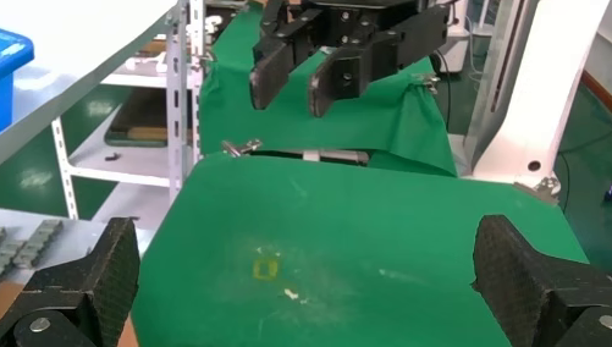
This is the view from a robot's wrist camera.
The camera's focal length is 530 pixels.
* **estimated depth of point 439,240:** 77 centimeters
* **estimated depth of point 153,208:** 178 centimeters
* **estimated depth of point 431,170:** 143 centimeters
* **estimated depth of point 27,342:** 9 centimeters
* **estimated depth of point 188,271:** 67 centimeters
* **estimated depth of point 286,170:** 90 centimeters
